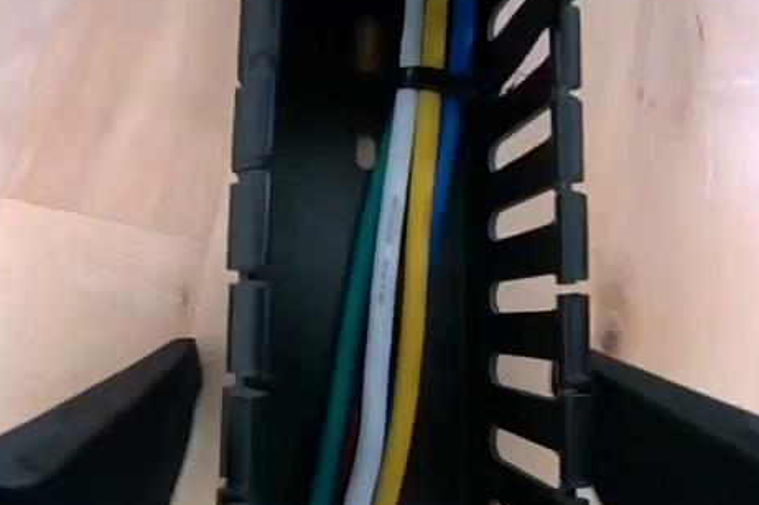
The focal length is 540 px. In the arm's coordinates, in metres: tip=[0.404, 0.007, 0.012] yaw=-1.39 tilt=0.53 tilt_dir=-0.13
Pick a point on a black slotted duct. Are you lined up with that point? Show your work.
Black slotted duct: pixel (460, 339)
Where the gripper would land: (381, 370)
Error right in the picture ≈ 0.019 m
Error up in the picture ≈ 0.007 m
Picture right, in the arm's axes = (cos(yaw), sin(yaw)) = (cos(-1.39), sin(-1.39)) = (0.180, -0.984)
Picture up, in the arm's axes = (-sin(yaw), cos(yaw)) = (0.984, 0.180)
Move = error right × picture right + error up × picture up = 0.019 × (0.180, -0.984) + 0.007 × (0.984, 0.180) = (0.010, -0.017) m
New position = tip + move = (0.404, 0.007) + (0.010, -0.017) = (0.414, -0.010) m
Distance to move = √(0.010² + (-0.017)²) = 0.01972 m
Lined up (within 0.02 m)? 0.01972 < 0.02, so yes
